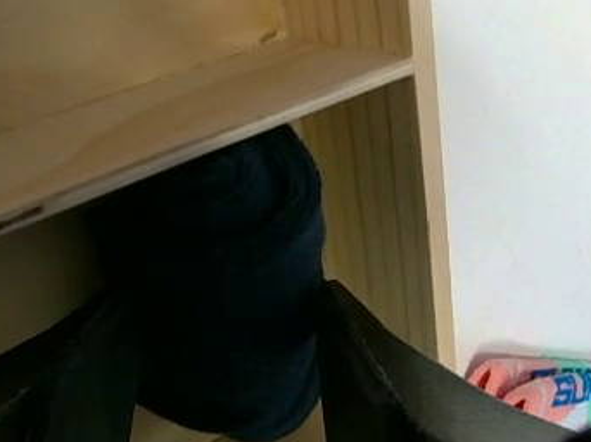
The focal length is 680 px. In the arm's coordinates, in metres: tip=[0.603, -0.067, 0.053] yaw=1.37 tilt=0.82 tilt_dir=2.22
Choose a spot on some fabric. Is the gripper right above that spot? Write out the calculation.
Fabric: pixel (209, 246)
Going straight down, the gripper lands at: (228, 291)
Error right in the picture ≈ -0.008 m
Error up in the picture ≈ 0.014 m
Picture right, in the arm's axes = (cos(yaw), sin(yaw)) = (cos(1.37), sin(1.37)) = (0.199, 0.980)
Picture up, in the arm's axes = (-sin(yaw), cos(yaw)) = (-0.980, 0.199)
Move = error right · picture right + error up · picture up = -0.008 · (0.199, 0.980) + 0.014 · (-0.980, 0.199) = (-0.015, -0.005) m
Goal = tip + move = (0.603, -0.067) + (-0.015, -0.005) = (0.588, -0.072) m
Length of the move = √((-0.015)² + (-0.005)²) = 0.016 m
Lined up (within 0.02 m)? 0.016 < 0.02, so yes
